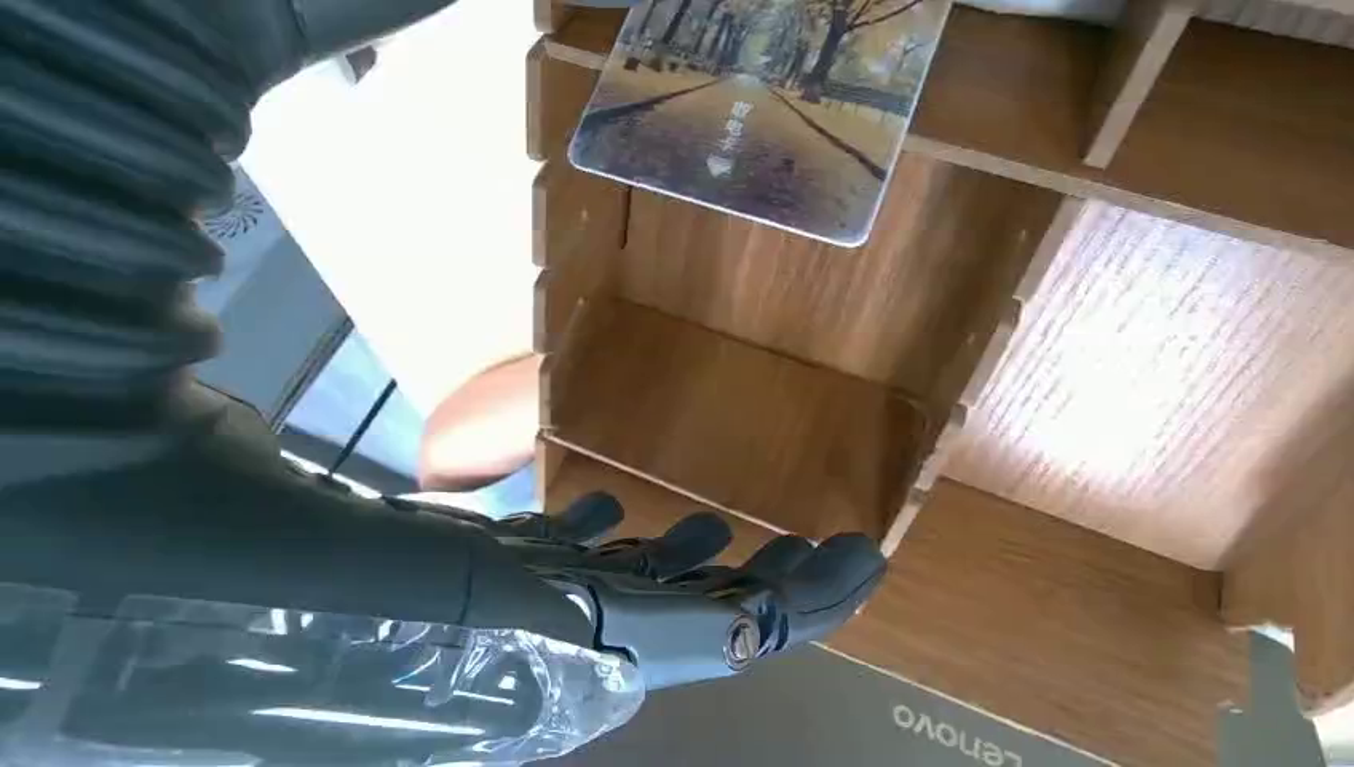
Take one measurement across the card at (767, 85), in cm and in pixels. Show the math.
True size: about 6.1 cm
Edges: (617, 41), (906, 126)
Apparent size = sqrt((906 - 617)^2 + (126 - 41)^2) = 301 px
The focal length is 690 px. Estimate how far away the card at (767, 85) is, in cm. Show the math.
Distance = focal length * true size / apparent size = 690 * 6.1 / 301 = 14.0 cm
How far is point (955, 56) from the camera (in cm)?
14.0
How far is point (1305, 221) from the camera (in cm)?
11.7
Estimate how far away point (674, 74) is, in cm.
13.9
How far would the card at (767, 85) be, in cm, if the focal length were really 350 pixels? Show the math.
Distance = focal length * true size / apparent size = 350 * 6.1 / 301 = 7.1 cm
